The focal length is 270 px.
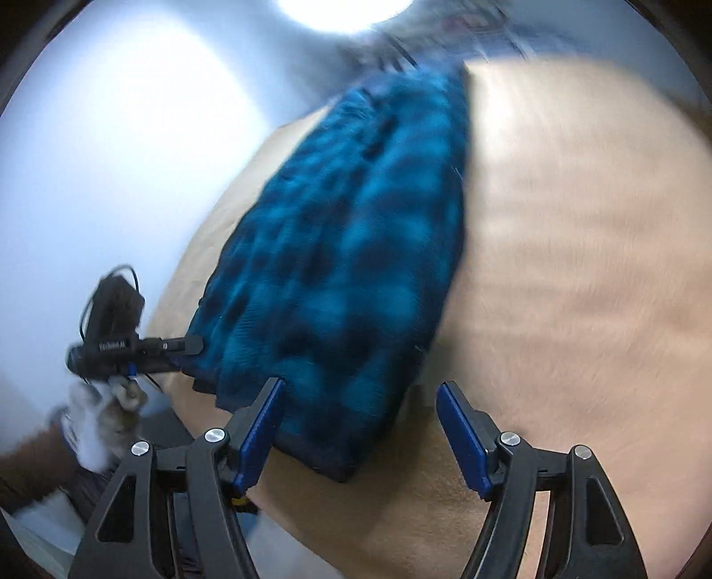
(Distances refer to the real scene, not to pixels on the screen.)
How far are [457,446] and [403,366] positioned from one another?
64 millimetres

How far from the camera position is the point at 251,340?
7.88 inches

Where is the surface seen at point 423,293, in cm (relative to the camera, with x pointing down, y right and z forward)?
(-0.9, 4.1, 15.9)

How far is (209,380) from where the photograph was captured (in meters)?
0.226

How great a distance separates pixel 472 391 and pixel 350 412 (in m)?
0.078

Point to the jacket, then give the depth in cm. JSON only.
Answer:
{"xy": [351, 267], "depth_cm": 18.5}

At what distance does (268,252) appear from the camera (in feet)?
0.841

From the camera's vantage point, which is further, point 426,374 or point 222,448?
point 426,374

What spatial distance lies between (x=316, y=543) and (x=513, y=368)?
0.601 feet

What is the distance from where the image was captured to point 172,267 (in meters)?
0.578

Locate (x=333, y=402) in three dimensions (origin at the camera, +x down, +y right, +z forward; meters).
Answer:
(0.054, -0.012, 0.152)

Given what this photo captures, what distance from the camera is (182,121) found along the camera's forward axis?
1.643 ft

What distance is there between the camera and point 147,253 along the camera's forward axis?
51.8 centimetres

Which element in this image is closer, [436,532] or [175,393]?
[436,532]

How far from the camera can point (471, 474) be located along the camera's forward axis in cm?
7.3

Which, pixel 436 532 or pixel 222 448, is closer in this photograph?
pixel 222 448

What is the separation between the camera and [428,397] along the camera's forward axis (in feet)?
0.553

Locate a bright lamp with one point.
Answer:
(347, 9)

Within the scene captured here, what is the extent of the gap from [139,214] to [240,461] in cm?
69.5
